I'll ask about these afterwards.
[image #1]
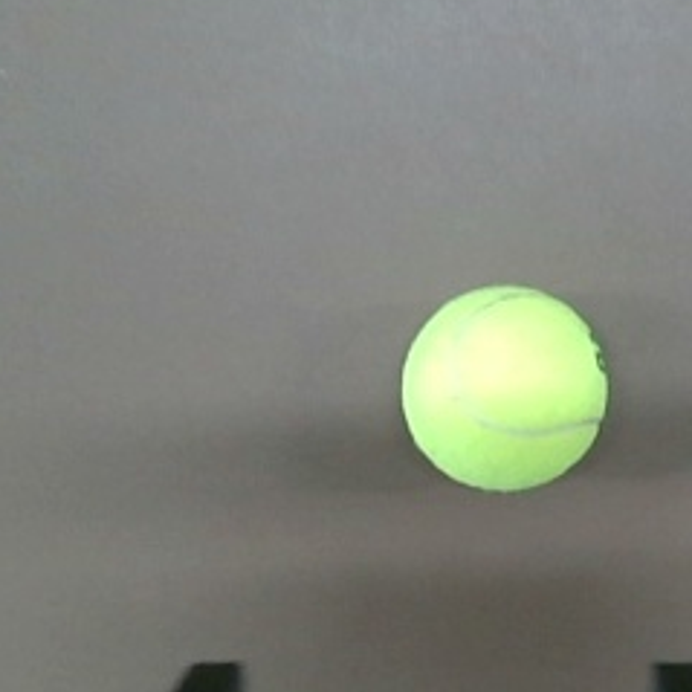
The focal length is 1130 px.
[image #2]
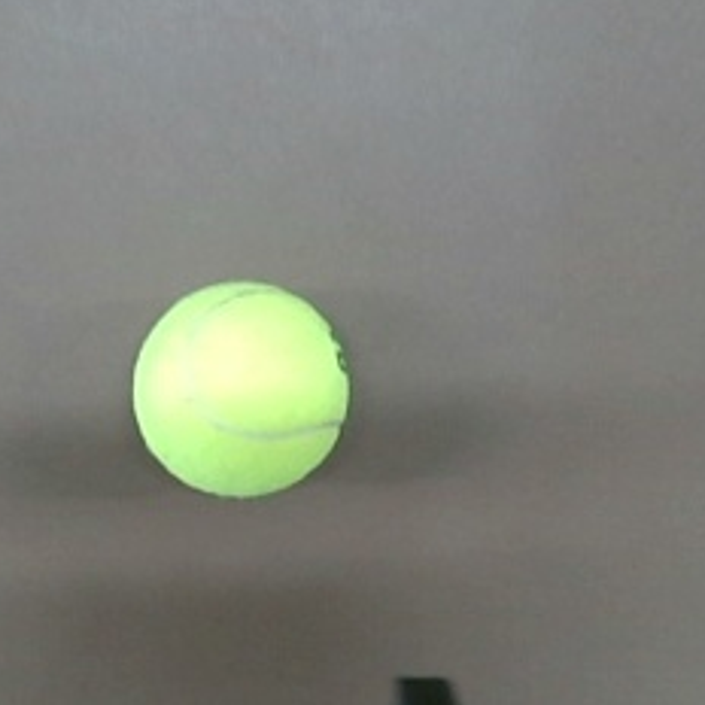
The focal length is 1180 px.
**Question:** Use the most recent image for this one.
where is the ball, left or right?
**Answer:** Left.

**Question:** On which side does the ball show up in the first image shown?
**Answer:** Right.

